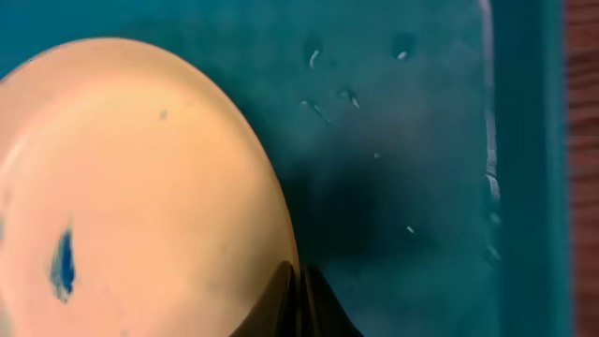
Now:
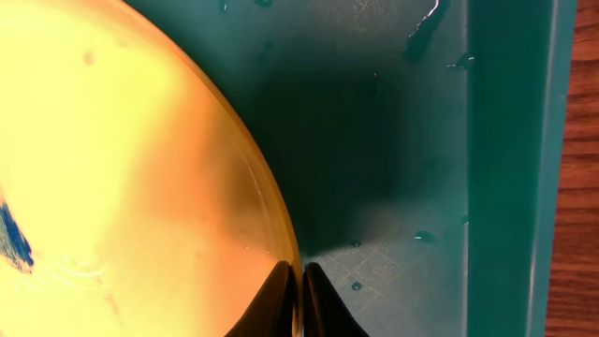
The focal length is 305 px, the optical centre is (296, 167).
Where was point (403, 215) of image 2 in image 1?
out of view
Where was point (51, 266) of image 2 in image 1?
out of view
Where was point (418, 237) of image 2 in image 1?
out of view
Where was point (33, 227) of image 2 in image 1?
out of view
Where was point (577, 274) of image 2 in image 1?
out of view
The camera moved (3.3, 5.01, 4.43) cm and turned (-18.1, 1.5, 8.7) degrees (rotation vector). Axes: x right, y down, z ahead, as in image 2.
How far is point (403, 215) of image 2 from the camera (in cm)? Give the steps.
Match in image 1: out of view, so can't triangulate
Estimated depth ≈ 9.8 cm
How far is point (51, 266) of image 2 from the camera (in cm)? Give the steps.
Match in image 1: out of view, so can't triangulate
Estimated depth ≈ 12.2 cm
